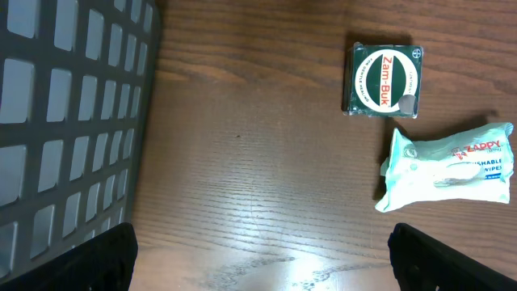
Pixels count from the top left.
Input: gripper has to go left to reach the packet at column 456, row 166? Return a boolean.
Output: False
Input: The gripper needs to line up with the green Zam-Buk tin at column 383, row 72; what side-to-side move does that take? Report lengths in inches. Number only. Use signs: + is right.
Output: 4.3
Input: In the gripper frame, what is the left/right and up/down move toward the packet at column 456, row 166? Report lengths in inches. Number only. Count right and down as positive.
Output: [6.7, 1.7]
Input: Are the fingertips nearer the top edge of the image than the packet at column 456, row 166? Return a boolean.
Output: False
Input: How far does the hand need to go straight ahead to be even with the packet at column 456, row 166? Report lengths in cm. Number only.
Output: 12.4
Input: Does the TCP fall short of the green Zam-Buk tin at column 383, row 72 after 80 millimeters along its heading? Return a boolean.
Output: True
